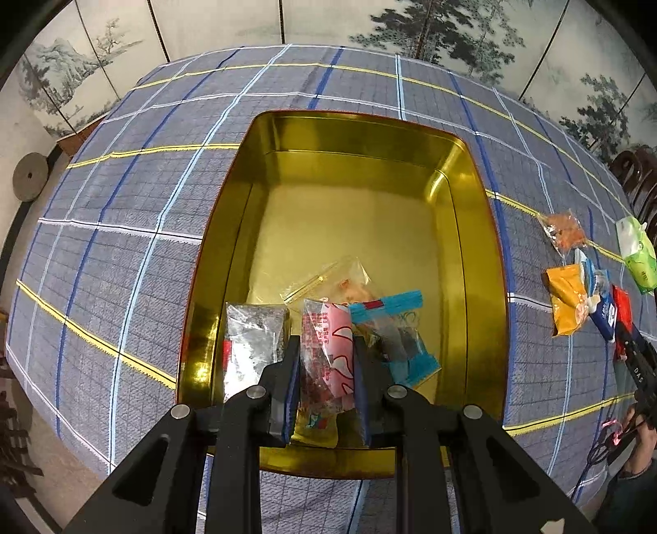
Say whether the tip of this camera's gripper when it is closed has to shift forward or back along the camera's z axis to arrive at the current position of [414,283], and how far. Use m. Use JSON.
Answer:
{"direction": "forward", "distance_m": 0.045}

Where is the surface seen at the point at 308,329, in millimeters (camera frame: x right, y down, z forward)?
(-8, 22, 112)

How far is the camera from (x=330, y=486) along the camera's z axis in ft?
0.420

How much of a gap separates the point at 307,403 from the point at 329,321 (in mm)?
37

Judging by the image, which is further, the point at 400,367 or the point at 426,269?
the point at 426,269

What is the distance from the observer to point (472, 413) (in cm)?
6.2

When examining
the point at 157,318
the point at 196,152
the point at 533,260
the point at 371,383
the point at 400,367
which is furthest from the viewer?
the point at 196,152

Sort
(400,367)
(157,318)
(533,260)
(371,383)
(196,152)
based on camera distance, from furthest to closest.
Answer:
(196,152) → (533,260) → (157,318) → (400,367) → (371,383)

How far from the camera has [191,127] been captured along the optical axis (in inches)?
9.15

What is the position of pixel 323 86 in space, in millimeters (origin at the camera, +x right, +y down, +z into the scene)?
(-5, -251, 261)

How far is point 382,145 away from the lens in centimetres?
19.5

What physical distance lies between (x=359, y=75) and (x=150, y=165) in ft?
0.993

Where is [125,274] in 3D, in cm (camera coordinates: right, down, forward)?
(-17.8, -0.4, 17.1)

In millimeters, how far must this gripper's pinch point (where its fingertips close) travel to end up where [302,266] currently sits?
66

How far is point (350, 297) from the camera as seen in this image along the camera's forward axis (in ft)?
0.497

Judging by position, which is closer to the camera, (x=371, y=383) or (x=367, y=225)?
(x=371, y=383)

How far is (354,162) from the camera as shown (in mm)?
209

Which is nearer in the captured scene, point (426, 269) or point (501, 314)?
point (501, 314)

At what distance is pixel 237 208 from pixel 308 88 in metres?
0.222

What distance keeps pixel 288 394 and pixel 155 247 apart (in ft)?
0.596

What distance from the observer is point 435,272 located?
0.179 meters

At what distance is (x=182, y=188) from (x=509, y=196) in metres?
0.332

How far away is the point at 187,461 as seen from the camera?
1.93 inches

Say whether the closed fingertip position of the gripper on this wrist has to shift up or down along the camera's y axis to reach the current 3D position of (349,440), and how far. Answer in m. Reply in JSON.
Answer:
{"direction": "down", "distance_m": 0.069}

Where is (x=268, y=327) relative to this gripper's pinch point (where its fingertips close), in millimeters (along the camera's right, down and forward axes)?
(-32, -8, 4)

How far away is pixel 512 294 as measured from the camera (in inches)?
6.84

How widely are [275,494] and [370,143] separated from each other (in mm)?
284
